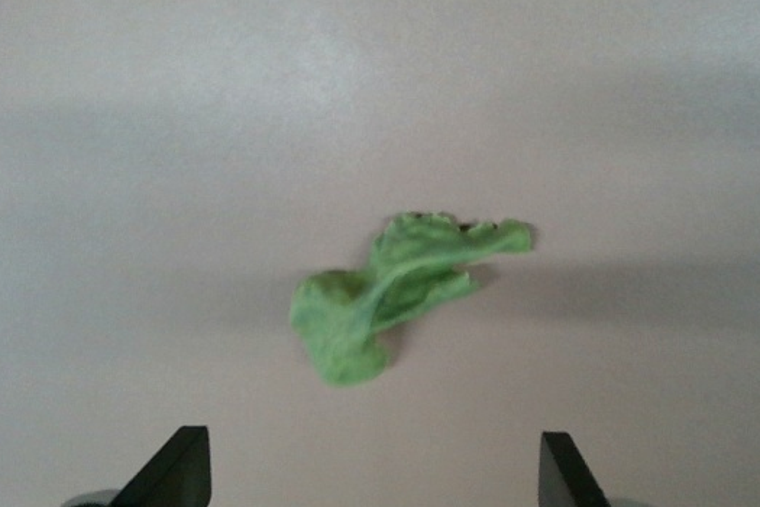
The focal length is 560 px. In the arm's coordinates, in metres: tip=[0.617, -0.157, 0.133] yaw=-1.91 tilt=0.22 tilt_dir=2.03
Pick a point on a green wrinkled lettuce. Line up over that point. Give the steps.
Green wrinkled lettuce: pixel (400, 291)
Where the gripper would land: (426, 315)
Offset right in the image ≈ -0.012 m
Offset up in the image ≈ 0.014 m
Image right, in the arm's axes = (cos(yaw), sin(yaw)) = (cos(-1.91), sin(-1.91)) = (-0.333, -0.943)
Image up, in the arm's axes = (-sin(yaw), cos(yaw)) = (0.943, -0.333)
Move = offset right * image right + offset up * image up = -0.012 * (-0.333, -0.943) + 0.014 * (0.943, -0.333) = (0.017, 0.007) m
New position = tip + move = (0.617, -0.157) + (0.017, 0.007) = (0.634, -0.150) m
Distance to move = sqrt(0.017^2 + 0.007^2) = 0.018 m
Already lined up (within 0.02 m)? 0.018 < 0.02, so yes
